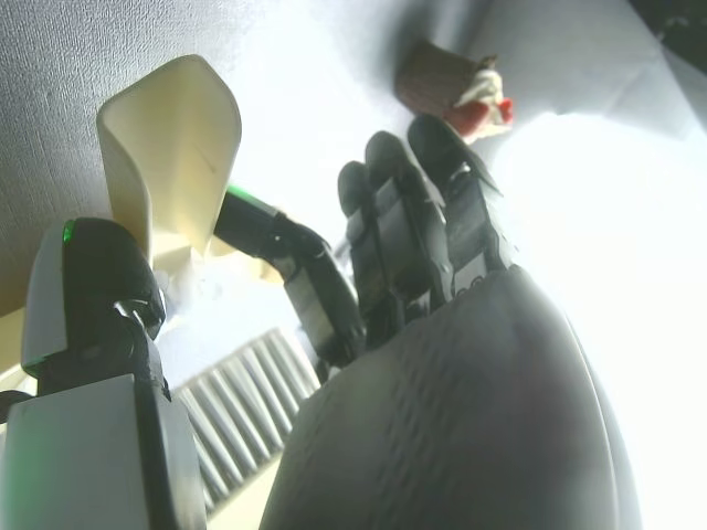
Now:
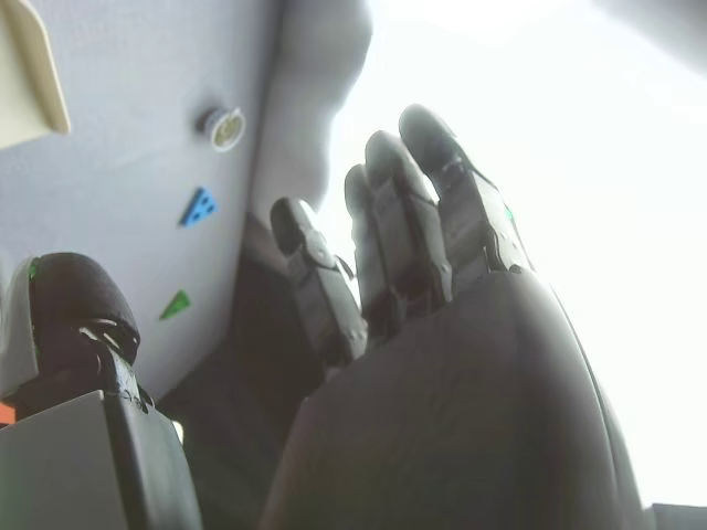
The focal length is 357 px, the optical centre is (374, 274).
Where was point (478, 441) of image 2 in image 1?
on the gripper
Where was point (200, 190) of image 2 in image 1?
hidden
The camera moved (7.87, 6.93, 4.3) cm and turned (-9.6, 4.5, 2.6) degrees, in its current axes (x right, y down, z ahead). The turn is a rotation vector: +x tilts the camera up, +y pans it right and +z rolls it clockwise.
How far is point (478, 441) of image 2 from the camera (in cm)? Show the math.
Same point in image 1: it moves with the camera, so can't triangulate
Estimated depth ≈ 5.8 cm
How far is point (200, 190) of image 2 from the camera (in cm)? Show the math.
Same point in image 1: hidden, so can't triangulate
Estimated depth ≈ 40.2 cm
